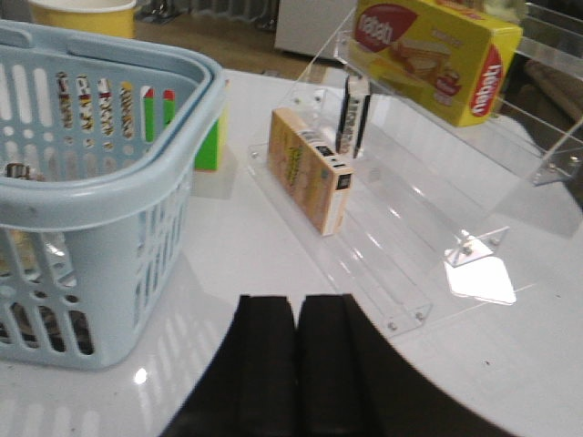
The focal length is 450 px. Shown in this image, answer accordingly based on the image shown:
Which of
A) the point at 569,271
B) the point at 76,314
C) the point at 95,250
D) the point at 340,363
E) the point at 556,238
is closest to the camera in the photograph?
the point at 340,363

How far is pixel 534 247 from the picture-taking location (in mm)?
538

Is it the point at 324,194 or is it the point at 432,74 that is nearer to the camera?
the point at 432,74

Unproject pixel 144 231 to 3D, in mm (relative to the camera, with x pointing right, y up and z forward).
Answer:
(-92, -15, 287)

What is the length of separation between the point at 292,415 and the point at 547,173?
0.349 metres

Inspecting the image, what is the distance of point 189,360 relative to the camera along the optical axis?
35.9 centimetres

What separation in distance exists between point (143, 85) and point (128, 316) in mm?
195

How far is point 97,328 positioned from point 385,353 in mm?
263

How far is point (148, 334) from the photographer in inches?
14.66

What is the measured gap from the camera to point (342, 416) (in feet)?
0.248

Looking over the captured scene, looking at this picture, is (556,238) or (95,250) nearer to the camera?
(95,250)

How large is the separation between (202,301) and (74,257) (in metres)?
0.173

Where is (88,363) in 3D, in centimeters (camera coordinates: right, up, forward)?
(-14.5, -11.3, 32.8)

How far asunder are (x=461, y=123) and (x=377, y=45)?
0.467 ft

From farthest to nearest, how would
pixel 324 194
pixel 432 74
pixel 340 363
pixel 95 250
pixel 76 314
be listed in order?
pixel 324 194 → pixel 432 74 → pixel 76 314 → pixel 95 250 → pixel 340 363

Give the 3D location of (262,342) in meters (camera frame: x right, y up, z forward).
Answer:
(-0.005, -0.027, 0.091)

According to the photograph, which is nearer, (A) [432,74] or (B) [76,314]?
(B) [76,314]

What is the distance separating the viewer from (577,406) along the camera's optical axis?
36.7 centimetres

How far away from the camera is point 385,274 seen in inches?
18.37

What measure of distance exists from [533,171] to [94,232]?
0.309 metres

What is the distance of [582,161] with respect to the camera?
0.365 metres

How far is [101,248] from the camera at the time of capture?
0.249m

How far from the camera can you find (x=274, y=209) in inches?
21.01
